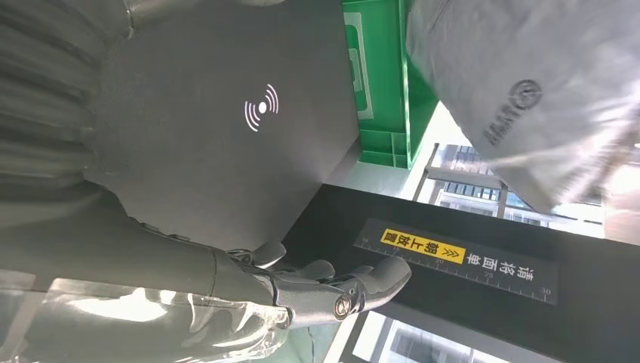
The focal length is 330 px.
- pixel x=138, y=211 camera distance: 9.1 in
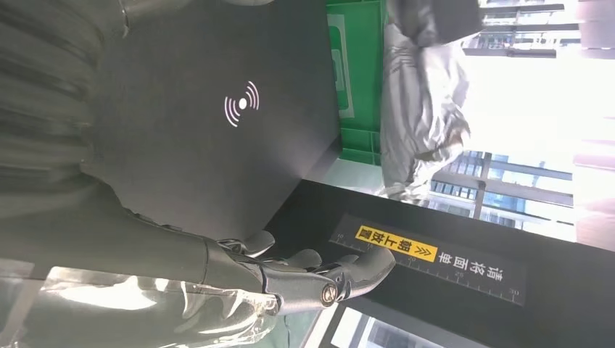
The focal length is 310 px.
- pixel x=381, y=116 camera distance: 19.4 in
